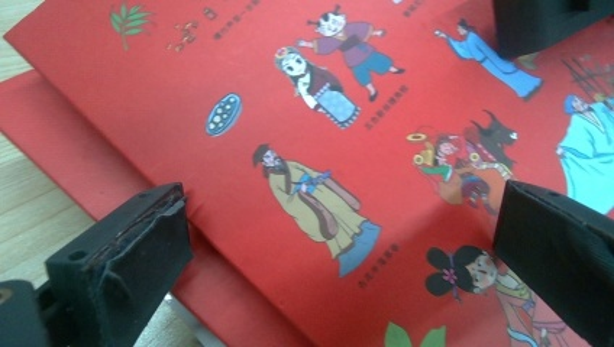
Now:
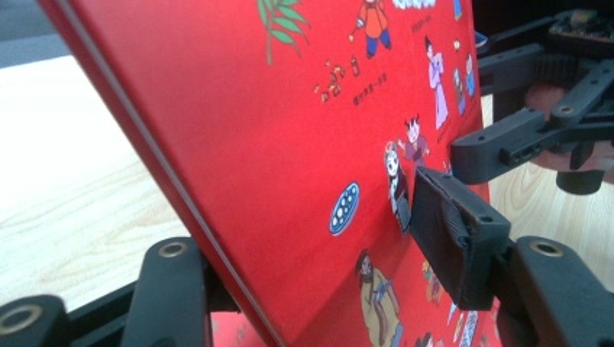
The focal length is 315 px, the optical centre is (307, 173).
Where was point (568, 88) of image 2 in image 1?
out of view
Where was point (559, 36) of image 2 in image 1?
out of view
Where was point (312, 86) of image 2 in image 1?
moved
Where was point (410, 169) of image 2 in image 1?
moved
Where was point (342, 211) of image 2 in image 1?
moved
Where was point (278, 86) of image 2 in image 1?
moved
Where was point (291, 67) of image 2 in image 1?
moved
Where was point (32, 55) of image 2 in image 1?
out of view
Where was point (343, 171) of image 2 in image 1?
moved
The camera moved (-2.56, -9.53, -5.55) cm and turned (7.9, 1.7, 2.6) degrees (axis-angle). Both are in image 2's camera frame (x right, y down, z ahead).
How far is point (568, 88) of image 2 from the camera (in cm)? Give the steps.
Same point in image 1: out of view, so can't triangulate
Depth by eye: about 18.5 cm
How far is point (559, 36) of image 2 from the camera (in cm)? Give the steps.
Same point in image 1: out of view, so can't triangulate
Depth by eye: about 17.7 cm
